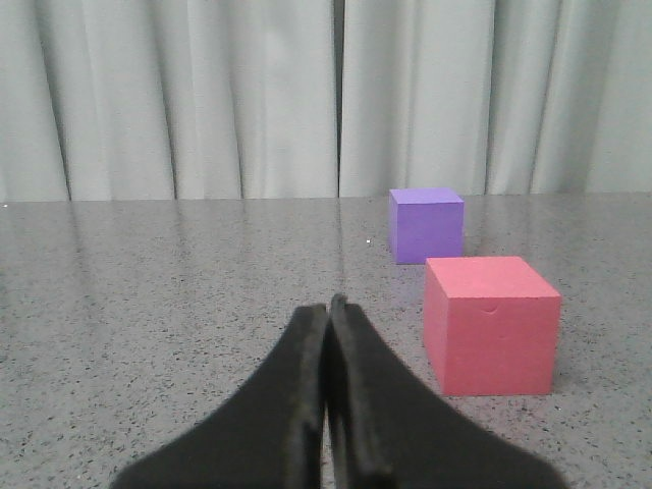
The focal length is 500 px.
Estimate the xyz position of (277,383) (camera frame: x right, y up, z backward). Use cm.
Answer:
(-0.8, -2.6, -8.1)

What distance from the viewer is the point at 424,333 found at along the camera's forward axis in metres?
0.33

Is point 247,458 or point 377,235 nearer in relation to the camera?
point 247,458

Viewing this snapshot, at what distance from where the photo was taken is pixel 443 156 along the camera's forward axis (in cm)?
71.6

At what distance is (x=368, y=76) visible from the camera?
681 millimetres

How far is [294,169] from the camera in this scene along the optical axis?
728mm

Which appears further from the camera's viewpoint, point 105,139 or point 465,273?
point 105,139

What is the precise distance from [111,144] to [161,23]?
180mm

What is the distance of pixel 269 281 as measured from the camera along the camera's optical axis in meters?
0.44

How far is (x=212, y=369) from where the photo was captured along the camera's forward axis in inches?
12.24

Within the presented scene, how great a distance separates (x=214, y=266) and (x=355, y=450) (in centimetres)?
42.4

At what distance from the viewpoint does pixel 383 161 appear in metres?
0.73

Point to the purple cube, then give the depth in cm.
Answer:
(426, 224), 45.9 cm

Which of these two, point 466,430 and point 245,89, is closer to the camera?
point 466,430

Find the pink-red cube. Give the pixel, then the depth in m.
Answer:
(490, 322), 0.267 m

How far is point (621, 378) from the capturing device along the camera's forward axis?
0.955 ft

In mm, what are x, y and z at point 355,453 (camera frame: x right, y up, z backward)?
(4, -32, -69)

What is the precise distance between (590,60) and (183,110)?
0.56m

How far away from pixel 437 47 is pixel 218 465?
2.244ft
